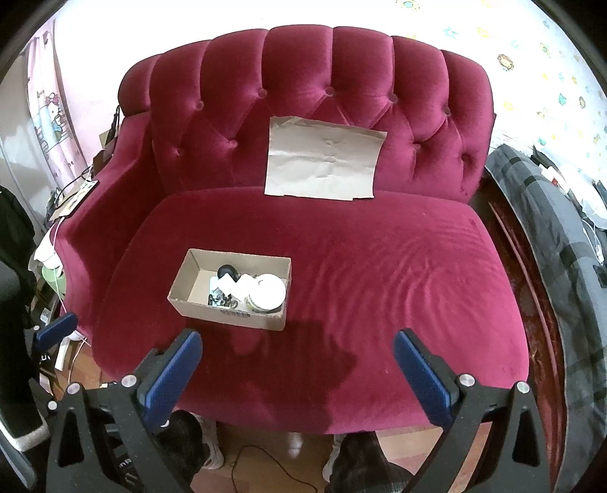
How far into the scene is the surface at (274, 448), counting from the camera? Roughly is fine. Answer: Maybe 0.56m.
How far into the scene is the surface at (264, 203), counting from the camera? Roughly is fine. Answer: Maybe 0.62m.
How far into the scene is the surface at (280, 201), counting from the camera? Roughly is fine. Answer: Maybe 0.62m.
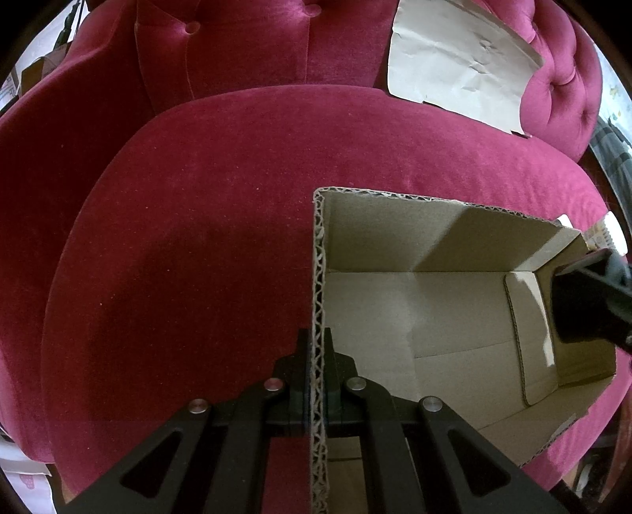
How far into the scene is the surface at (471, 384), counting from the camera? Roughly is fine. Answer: Maybe 0.12m.
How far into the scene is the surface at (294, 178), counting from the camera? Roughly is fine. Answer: Maybe 0.18m.
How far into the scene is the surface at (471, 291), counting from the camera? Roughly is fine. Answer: Maybe 0.15m.
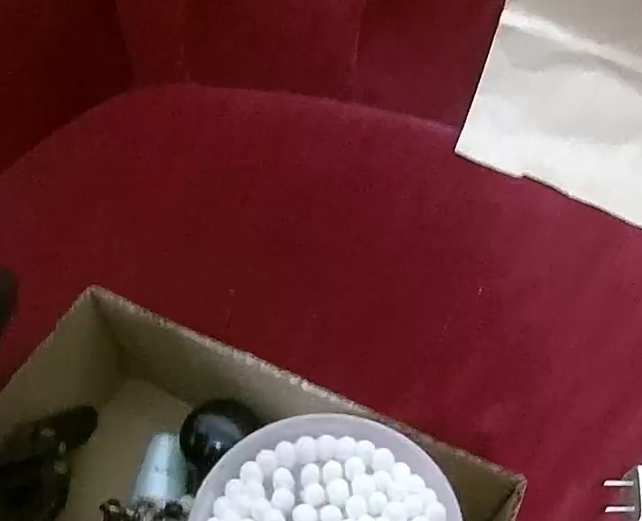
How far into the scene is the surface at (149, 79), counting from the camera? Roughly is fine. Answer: Maybe 0.58m.
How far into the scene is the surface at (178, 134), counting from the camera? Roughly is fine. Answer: Maybe 0.46m.
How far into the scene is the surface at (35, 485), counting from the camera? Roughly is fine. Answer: Maybe 0.18m.
